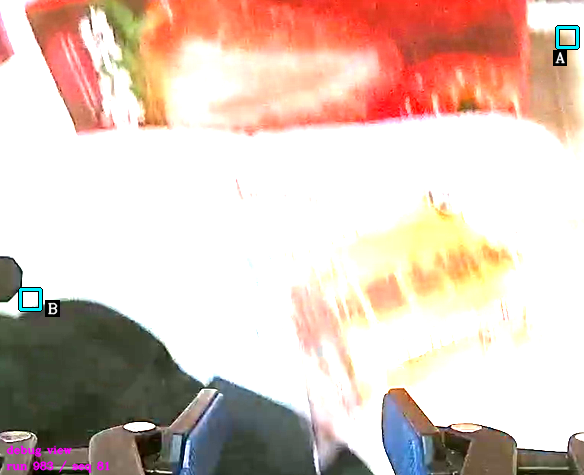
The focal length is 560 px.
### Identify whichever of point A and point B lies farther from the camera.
point A

